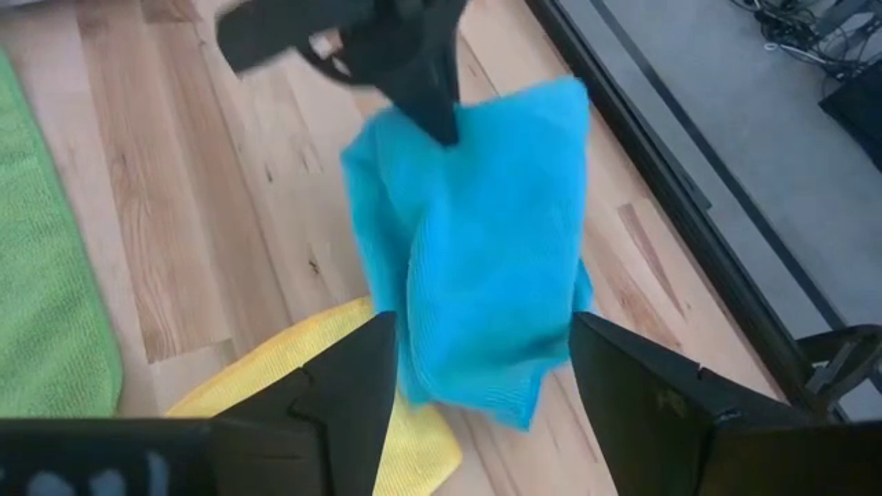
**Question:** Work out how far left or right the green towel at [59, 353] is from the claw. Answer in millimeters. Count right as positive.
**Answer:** -216

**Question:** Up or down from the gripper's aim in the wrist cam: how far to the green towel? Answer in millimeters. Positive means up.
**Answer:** -79

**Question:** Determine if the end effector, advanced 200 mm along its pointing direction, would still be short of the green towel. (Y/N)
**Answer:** N

